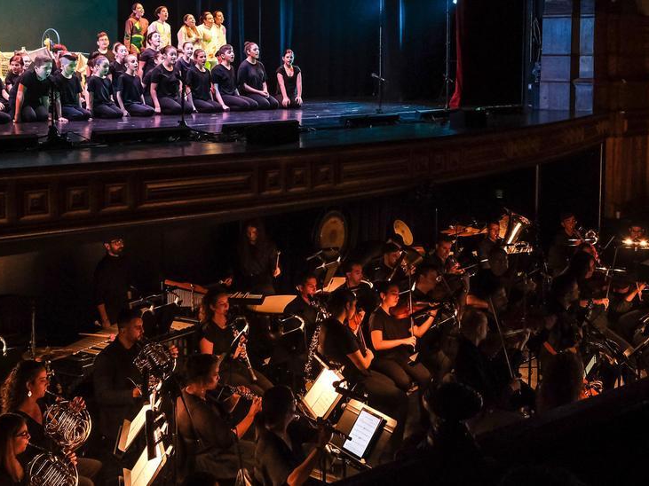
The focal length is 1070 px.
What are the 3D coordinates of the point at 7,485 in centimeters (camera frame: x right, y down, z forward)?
(-158, 121, 537)

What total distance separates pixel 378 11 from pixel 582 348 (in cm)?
1328

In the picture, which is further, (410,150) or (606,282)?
(410,150)

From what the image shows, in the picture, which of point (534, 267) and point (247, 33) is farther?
point (247, 33)

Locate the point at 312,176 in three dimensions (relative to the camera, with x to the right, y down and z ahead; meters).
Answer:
(-0.10, -0.58, 9.28)

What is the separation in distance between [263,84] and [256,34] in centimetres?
291

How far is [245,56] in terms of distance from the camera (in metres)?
17.1

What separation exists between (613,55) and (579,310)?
942 cm

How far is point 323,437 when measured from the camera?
5759mm

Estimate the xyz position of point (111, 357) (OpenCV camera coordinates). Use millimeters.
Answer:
(-1351, 729, 6814)

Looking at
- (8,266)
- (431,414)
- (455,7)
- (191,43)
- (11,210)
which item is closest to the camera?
(431,414)

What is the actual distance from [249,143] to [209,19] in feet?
23.7

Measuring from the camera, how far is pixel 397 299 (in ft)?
26.2

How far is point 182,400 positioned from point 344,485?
4312 millimetres

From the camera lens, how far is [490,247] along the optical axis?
419 inches

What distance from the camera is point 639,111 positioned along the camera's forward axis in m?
16.5

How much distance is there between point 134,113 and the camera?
1421cm

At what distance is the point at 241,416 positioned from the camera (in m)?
6.62

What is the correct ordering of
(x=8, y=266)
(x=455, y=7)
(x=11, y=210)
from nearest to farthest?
(x=11, y=210) → (x=8, y=266) → (x=455, y=7)

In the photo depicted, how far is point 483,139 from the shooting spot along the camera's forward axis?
11331 millimetres

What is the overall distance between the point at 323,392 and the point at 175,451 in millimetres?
1008

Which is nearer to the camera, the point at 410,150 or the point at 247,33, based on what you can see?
the point at 410,150

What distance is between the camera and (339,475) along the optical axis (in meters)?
7.20
